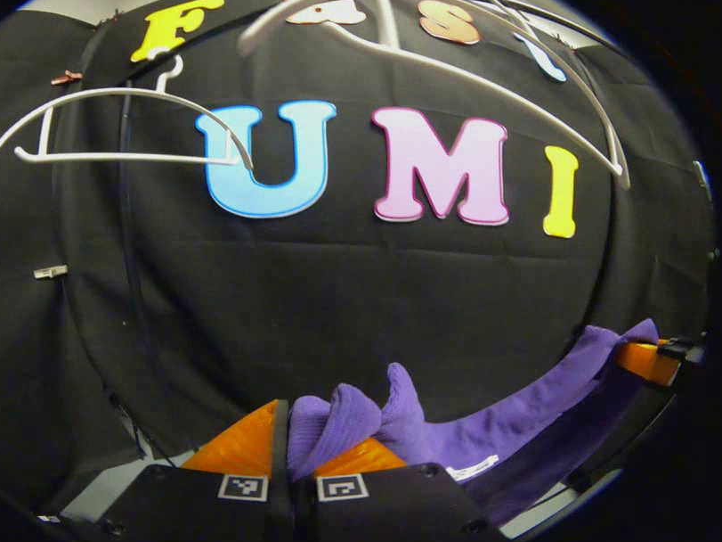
(1) Please give distance of point (247, 287) from point (368, 167). Measure in meters.
Solution: Somewhere around 0.394 m.
(2) distance camera point (247, 287)
Measure in meters.
Solution: The camera is 0.587 m from point (247, 287).
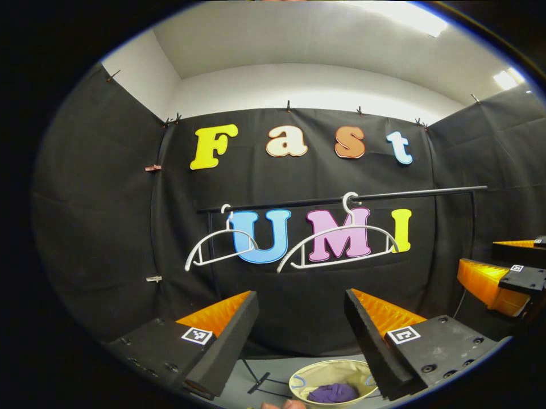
(3) Please give distance of point (293, 292) from point (204, 90). Measure in meters.
Solution: Somewhere around 1.750 m.
(4) distance camera point (280, 226)
Measure in meters.
Solution: The camera is 0.895 m from point (280, 226).
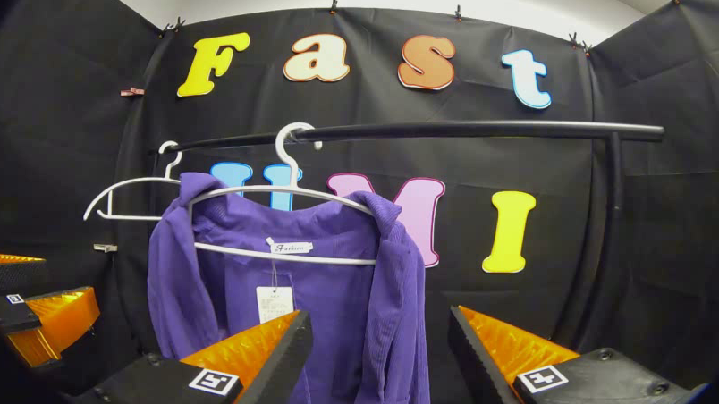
(5) Please give distance of point (406, 216) from point (471, 253). Measure in meters.
Solution: Somewhere around 0.241 m.
(6) distance camera point (406, 216)
Measure in meters.
Solution: The camera is 0.826 m from point (406, 216).
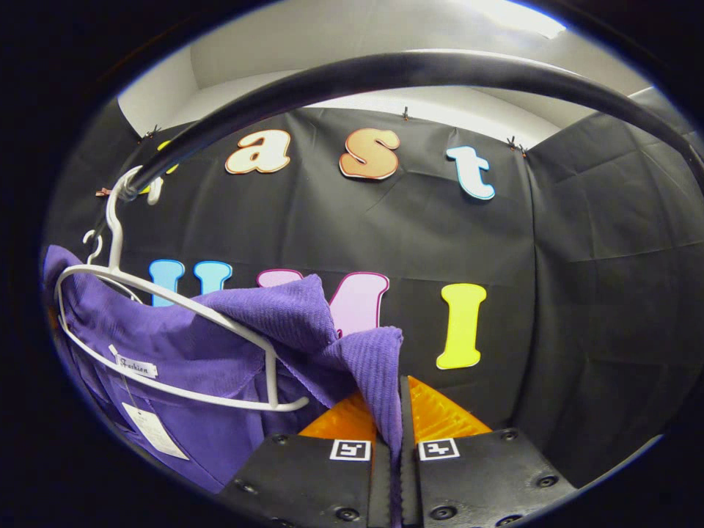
(7) Please give distance of point (349, 318) from point (202, 259). Measure in meters.
Solution: Somewhere around 0.476 m.
(8) distance camera point (202, 259)
Measure in meters.
Solution: The camera is 0.595 m from point (202, 259).
